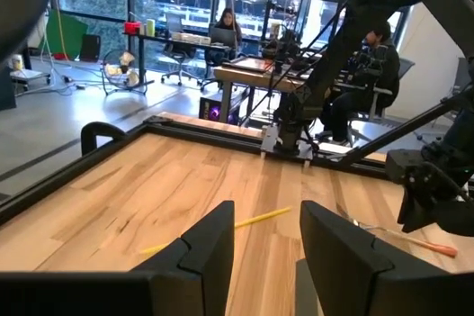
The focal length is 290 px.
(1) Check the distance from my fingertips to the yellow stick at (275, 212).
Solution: I'd put it at 0.410 m.
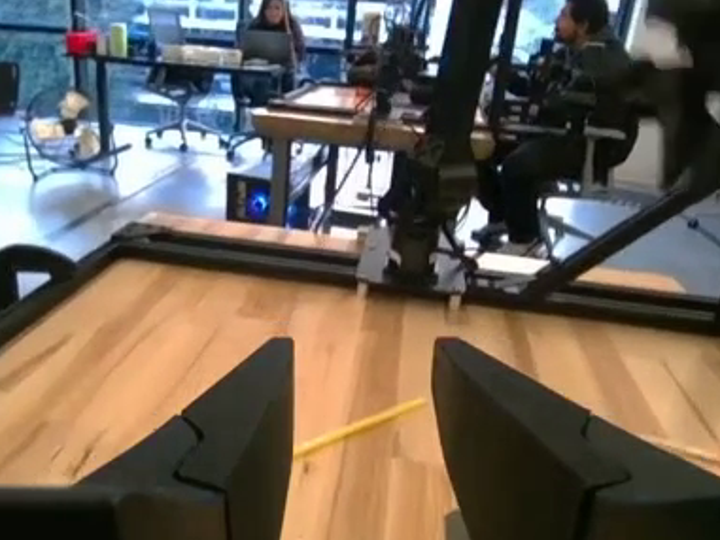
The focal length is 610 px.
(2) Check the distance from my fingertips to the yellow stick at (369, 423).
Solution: I'd put it at 0.400 m.
